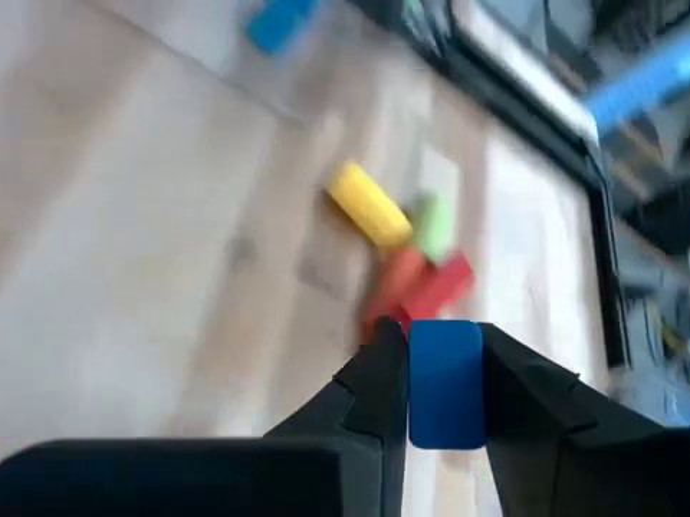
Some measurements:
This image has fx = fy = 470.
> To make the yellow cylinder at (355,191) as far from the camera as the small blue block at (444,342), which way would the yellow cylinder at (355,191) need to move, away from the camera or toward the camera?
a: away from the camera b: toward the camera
b: toward the camera
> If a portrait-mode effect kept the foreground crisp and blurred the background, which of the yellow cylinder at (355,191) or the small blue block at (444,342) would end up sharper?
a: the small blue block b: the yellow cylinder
a: the small blue block
